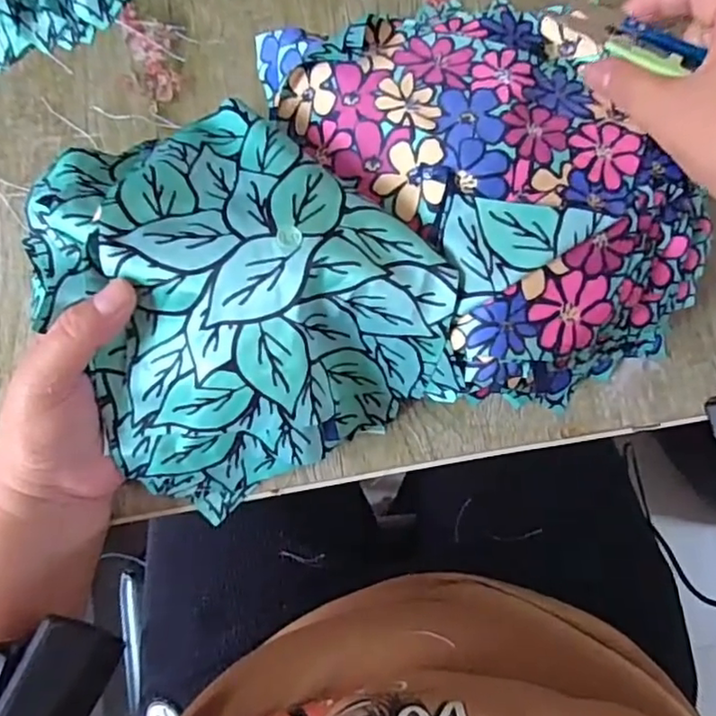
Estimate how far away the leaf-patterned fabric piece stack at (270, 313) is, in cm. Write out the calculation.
Edge pixels: (66, 150), (249, 493)
True size ≈ 18.4 cm
Apparent size = √((249 − 66)² + (493 − 150)²) = 389 px
Focal length ≈ 600 px
Distance from the camera = focal length × true size / apparent size = 600 × 18.4 / 389 = 28.4 cm
